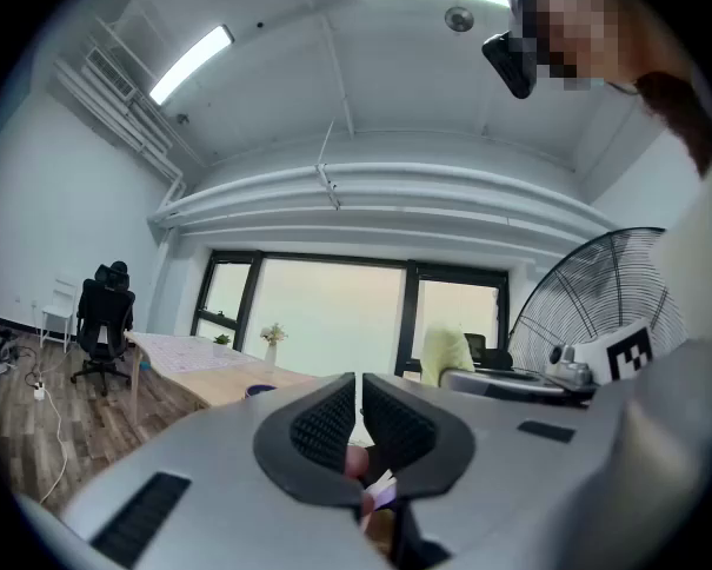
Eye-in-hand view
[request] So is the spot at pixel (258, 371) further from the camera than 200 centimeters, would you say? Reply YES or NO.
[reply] NO.
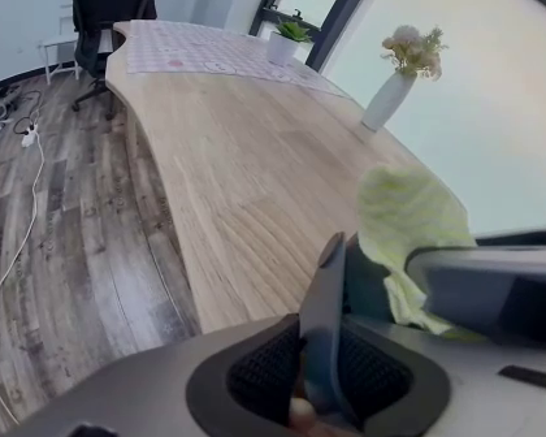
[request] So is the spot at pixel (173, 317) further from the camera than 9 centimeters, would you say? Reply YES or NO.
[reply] YES.
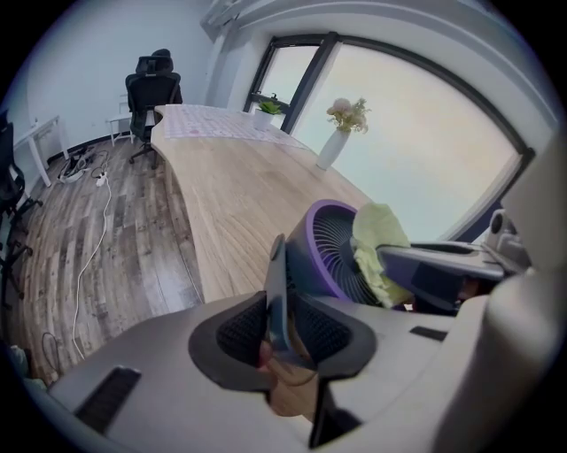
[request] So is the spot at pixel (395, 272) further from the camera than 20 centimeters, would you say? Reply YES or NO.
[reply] NO.
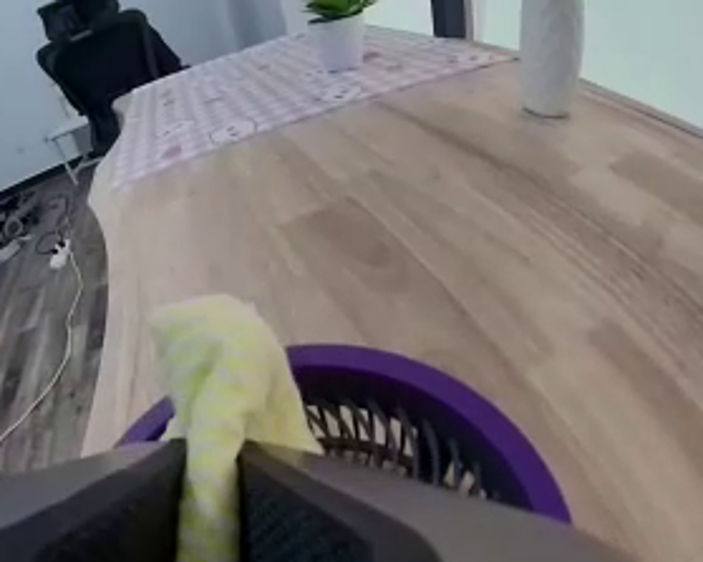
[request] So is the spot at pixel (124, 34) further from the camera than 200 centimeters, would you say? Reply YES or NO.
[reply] NO.
